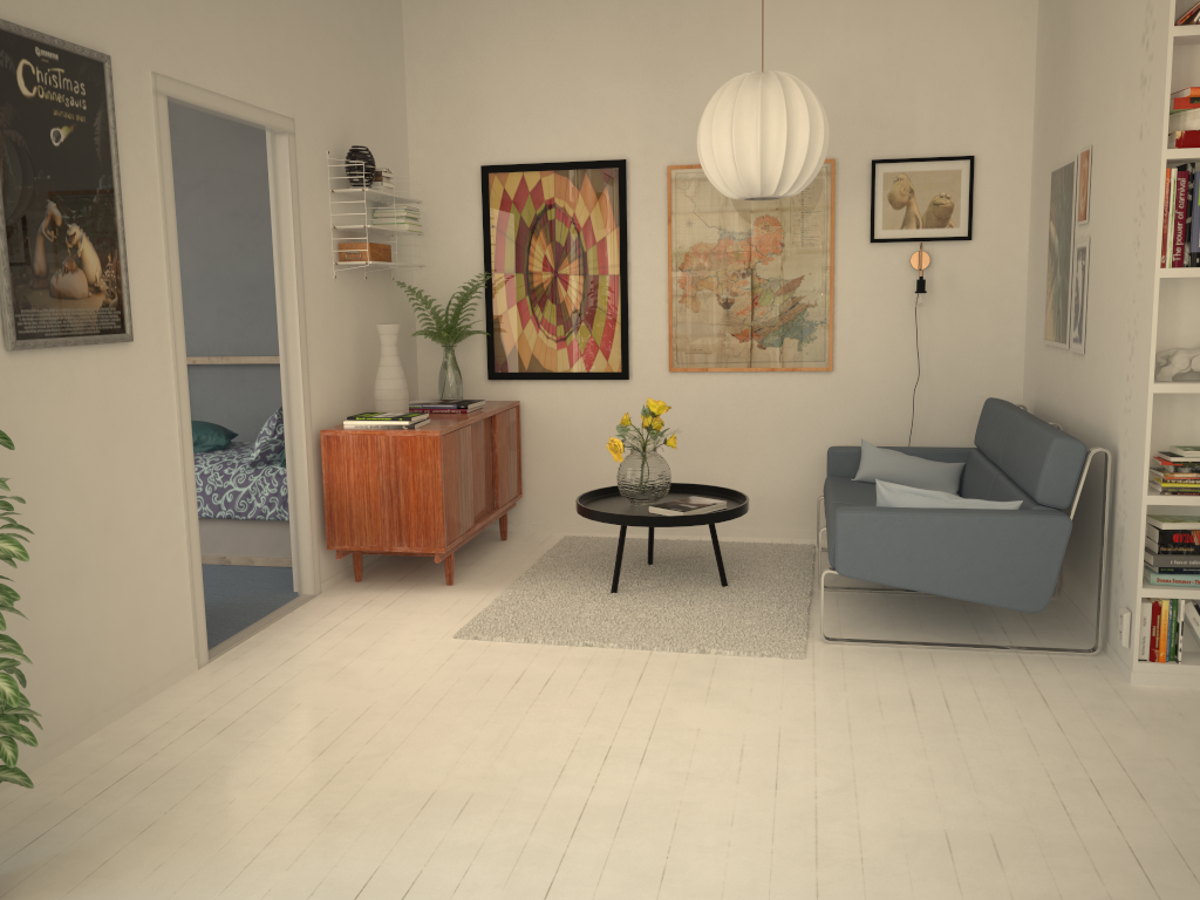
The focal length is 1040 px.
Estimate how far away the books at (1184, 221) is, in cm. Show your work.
Edges: (1186, 163), (1180, 267)
Real span ≈ 32.8 cm
Span in the image = sqrt((1186 - 1180)^2 + (267 - 163)^2) = 104 px
Depth = focal length * real span / span in the image = 1040 * 32.8 / 104 = 328.0 cm
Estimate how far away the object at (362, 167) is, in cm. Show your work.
Edges: (360, 145), (360, 188)
Real span ≈ 19.4 cm
Span in the image = 188 - 145 = 43 px
Depth = focal length * real span / span in the image = 1040 * 19.4 / 43 = 469.2 cm
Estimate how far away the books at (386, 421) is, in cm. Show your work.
Edges: (343, 425), (429, 421)
Real span ≈ 38.3 cm
Span in the image = sqrt((429 - 343)^2 + (425 - 421)^2) = 86 px
Depth = focal length * real span / span in the image = 1040 * 38.3 / 86 = 463.2 cm
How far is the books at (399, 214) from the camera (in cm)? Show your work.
Edges: (373, 213), (420, 214)
Real span ≈ 23.0 cm
Span in the image = sqrt((420 - 373)^2 + (214 - 213)^2) = 47 px
Depth = focal length * real span / span in the image = 1040 * 23.0 / 47 = 508.9 cm
